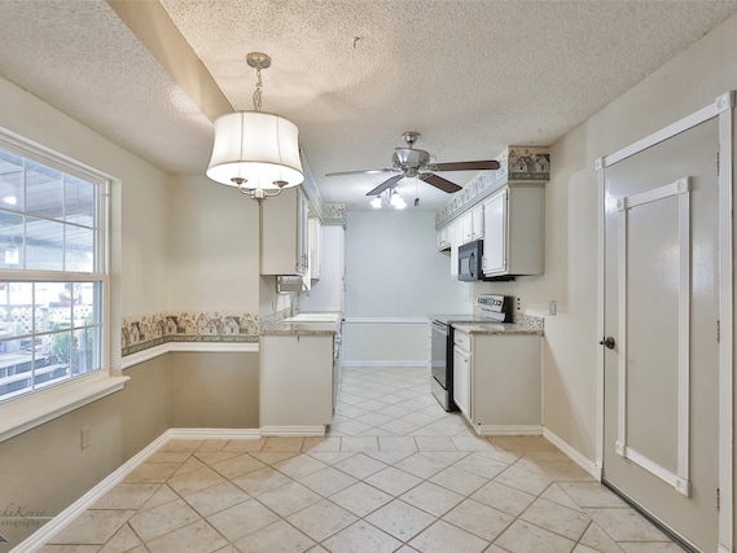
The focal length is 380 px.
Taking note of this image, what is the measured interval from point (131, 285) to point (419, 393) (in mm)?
3295

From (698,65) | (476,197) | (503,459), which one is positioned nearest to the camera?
(698,65)

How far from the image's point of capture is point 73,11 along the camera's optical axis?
1.30m

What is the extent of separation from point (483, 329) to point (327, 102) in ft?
7.30

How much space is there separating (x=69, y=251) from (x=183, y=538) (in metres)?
1.73

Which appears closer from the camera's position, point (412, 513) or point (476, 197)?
point (412, 513)

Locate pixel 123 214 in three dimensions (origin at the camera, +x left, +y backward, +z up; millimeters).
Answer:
(1687, -2589, 429)

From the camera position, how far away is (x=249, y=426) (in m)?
3.20

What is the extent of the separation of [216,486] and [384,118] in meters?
2.72

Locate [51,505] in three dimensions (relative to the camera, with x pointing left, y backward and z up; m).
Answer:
(1.64, -1.94, -1.18)

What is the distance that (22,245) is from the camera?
1890 millimetres

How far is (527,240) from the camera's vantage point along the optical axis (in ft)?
10.9

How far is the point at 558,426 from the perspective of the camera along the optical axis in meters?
3.07

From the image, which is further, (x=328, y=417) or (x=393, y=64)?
(x=328, y=417)

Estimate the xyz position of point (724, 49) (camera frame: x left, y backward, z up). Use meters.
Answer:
(-1.59, -1.73, 1.01)

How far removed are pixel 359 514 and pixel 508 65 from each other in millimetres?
2612

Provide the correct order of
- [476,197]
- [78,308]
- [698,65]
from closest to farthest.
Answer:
[698,65]
[78,308]
[476,197]

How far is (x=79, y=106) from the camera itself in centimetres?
198

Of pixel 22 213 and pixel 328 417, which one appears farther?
pixel 328 417

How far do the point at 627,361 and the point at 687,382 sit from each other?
41 cm

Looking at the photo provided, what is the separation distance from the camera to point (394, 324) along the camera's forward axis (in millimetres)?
6079

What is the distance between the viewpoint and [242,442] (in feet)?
10.3

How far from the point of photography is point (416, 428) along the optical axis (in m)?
3.47
